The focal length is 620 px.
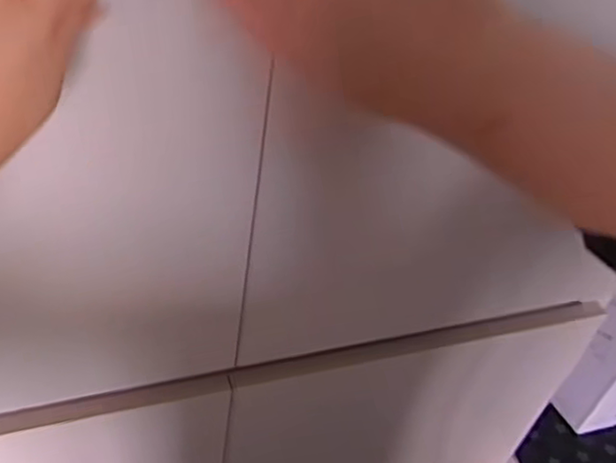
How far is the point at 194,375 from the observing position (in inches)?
21.54

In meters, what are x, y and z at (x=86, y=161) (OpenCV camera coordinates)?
(-0.147, -0.047, 0.388)

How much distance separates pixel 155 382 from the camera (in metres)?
0.540

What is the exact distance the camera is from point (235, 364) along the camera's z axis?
1.761 feet

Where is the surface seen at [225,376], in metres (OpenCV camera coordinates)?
(-0.079, 0.130, 0.561)

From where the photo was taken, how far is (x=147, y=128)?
383 mm

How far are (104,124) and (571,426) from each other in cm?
84.2

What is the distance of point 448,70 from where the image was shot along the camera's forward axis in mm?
268

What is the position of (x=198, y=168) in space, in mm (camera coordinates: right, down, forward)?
(-74, -42, 402)

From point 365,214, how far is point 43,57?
0.286m

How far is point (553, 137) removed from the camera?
26.3 cm

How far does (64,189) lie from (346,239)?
0.216m

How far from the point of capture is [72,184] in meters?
0.396

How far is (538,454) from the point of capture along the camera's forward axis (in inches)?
36.44

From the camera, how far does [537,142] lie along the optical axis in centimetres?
26.7

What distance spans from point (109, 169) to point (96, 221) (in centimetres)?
4.5
